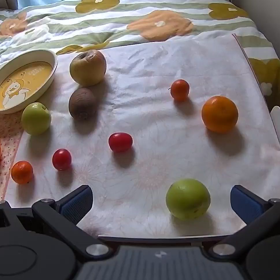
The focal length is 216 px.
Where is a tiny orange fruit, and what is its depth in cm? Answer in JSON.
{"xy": [180, 89], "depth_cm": 36.5}
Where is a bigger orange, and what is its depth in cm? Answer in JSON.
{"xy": [220, 113], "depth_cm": 31.7}
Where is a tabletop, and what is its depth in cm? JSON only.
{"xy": [186, 53], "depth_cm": 46.3}
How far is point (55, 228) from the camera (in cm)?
6.6
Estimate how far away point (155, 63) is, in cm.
44.5
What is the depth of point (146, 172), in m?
0.31
